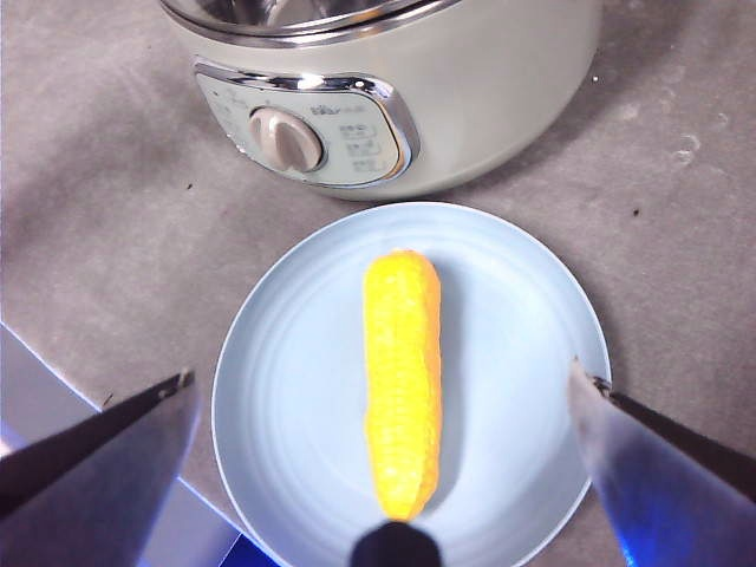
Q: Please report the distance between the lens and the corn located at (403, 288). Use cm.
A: Approximately 26.2cm
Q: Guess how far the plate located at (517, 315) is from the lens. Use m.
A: Approximately 0.284m
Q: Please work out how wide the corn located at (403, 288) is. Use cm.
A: Approximately 3.4cm
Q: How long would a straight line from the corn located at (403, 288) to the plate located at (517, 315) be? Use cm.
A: Approximately 6.7cm
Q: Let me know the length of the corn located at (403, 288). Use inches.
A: Approximately 5.0in
